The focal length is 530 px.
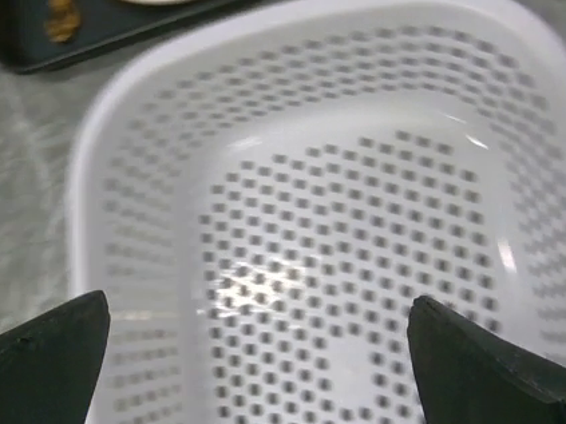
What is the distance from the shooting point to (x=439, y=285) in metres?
0.293

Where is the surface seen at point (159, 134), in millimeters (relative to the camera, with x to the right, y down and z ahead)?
(-70, -44, 299)

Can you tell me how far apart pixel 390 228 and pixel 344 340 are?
7.0 centimetres

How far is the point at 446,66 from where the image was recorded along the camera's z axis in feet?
0.902

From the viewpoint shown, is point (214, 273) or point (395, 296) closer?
point (395, 296)

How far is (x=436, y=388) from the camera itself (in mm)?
120

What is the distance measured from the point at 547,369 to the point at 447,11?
0.621 ft

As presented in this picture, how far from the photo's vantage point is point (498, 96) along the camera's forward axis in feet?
0.869

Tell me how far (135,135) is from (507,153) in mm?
199

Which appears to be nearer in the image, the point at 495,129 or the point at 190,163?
the point at 495,129

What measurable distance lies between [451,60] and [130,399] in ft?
0.787

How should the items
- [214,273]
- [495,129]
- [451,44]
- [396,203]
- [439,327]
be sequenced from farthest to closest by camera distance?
[214,273] → [396,203] → [495,129] → [451,44] → [439,327]

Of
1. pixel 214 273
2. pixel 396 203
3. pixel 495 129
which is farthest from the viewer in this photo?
pixel 214 273

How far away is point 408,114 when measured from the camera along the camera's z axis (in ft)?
1.020

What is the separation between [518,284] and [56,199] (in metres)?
0.305

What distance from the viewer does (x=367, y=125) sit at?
0.318 meters

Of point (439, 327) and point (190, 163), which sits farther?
point (190, 163)

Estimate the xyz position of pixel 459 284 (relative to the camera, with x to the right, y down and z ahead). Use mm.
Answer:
(97, 40, 290)

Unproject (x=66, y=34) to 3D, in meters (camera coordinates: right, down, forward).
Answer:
(-0.158, -0.129, 0.386)

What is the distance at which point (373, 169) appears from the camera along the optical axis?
1.026 ft

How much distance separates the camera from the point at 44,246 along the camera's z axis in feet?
1.213

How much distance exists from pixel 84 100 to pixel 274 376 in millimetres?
235

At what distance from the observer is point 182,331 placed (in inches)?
12.58
